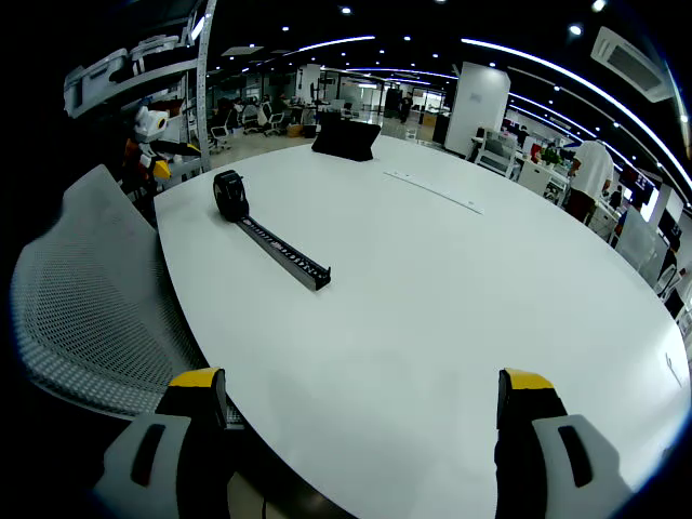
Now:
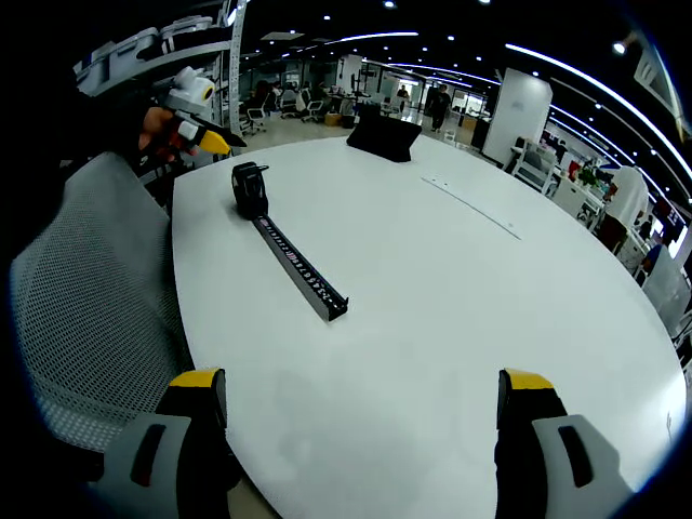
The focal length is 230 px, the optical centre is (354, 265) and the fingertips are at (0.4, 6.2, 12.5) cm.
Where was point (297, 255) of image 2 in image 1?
[281, 243]
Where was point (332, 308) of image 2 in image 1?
[317, 279]
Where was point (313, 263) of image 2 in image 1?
[295, 247]
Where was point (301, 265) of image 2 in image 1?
[285, 250]
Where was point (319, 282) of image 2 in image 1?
[303, 261]
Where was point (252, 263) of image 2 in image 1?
[241, 255]
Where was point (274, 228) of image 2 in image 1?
[256, 225]
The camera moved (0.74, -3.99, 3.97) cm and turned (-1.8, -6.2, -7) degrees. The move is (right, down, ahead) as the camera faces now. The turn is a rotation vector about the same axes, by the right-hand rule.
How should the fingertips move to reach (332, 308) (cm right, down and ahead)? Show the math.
Match in image 1: (317, 279)
Lens distortion: small
With the camera's turn undone = (317, 279) rotated by (1.8, 6.2, 7) degrees = (341, 269)
Parallax in y = 269 − 308 = -39 px
Pixels from centre = 269 − 265 = 4 px
Depth = (focal length × move down − pixels from centre × move ahead) ÷ parallax = (230 × (-3.99) − 4 × 3.97) ÷ (-39) = (-917.7 − 15.88) ÷ (-39) = -933.58 ÷ (-39) = 23.9 cm
Right of the camera ≈ -2.4 cm
Down from the camera ≈ 4.6 cm
From the fingertips = (right, down, depth) − fingertips = (-2.4, 4.6, 23.9) − (0.4, 6.2, 12.5) = (-2.8, -1.6, 11.4) cm
Between the fingers? no
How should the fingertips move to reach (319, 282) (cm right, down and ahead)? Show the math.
Match in image 1: (303, 261)
Lens distortion: small
With the camera's turn undone = (303, 261) rotated by (1.8, 6.2, 7) degrees = (330, 249)
Parallax in y = 249 − 282 = -33 px
Pixels from centre = 249 − 265 = -16 px
Depth = (focal length × move down − pixels from centre × move ahead) ÷ parallax = (230 × (-3.99) − (-16) × 3.97) ÷ (-33) = (-917.7 − (-63.52)) ÷ (-33) = -854.18 ÷ (-33) = 25.9 cm
Right of the camera = (x − centre x) × depth ÷ focal length = (319 − 354) × 25.9 ÷ 230 = -3.9 cm
Down from the camera = (y − centre y) × depth ÷ focal length = (282 − 265) × 25.9 ÷ 230 = 1.9 cm
From the fingertips = (right, down, depth) − fingertips = (-3.9, 1.9, 25.9) − (0.4, 6.2, 12.5) = (-4.3, -4.3, 13.4) cm
Between the fingers? no
